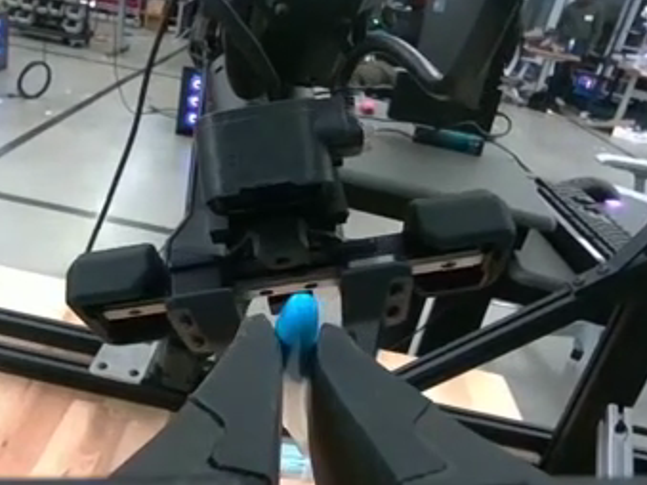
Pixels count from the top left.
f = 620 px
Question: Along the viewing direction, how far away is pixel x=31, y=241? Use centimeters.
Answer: 244 centimeters

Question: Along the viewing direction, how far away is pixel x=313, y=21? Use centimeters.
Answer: 25 centimeters

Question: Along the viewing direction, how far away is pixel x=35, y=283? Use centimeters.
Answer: 67 centimeters

